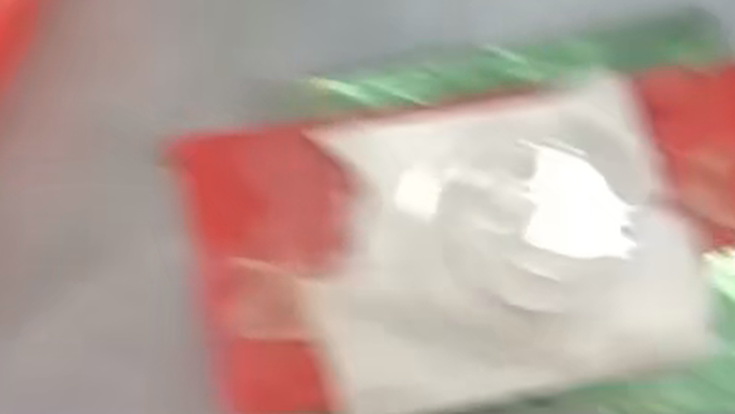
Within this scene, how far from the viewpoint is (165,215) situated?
0.608 ft

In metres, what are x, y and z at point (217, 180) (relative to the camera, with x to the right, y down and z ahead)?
(-0.025, -0.005, 0.185)

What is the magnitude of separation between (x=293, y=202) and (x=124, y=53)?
3.9 centimetres

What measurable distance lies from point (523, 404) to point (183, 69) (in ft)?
0.261

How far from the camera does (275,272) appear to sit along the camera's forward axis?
18.3 centimetres

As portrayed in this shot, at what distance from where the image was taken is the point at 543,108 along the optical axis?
0.612 feet

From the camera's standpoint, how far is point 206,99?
0.190m

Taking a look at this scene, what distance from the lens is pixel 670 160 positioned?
0.187 meters

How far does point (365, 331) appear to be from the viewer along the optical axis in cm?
18.2

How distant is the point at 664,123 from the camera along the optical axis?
18.7 cm

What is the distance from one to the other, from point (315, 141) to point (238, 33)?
0.026 m

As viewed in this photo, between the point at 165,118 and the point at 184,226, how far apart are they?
1.9 centimetres

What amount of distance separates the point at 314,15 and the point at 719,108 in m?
0.070

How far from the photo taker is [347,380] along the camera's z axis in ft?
0.595

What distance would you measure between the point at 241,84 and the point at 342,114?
0.019m

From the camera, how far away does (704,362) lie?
18.7 centimetres

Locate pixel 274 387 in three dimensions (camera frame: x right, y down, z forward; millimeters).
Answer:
(-15, 28, 180)

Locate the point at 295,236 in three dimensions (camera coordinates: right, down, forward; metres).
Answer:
(-0.012, 0.005, 0.184)
